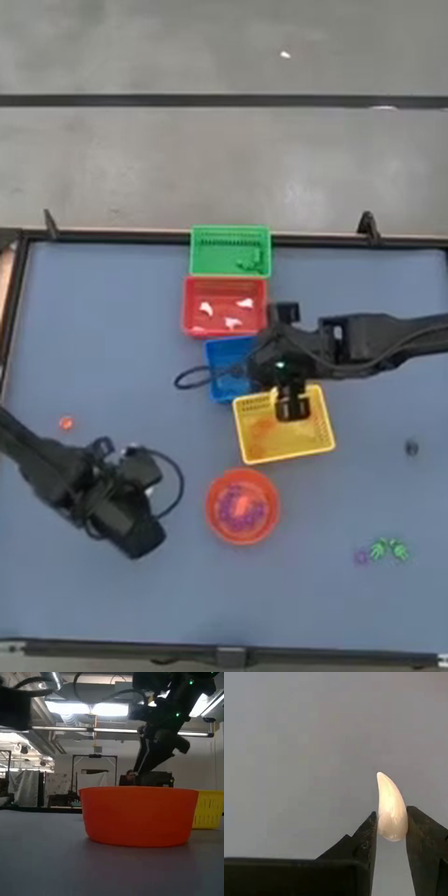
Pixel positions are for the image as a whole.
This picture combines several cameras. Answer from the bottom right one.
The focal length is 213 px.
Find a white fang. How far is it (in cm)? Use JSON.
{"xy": [390, 808], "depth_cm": 10.9}
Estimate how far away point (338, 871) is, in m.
0.035
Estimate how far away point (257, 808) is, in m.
0.135
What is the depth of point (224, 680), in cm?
13.4
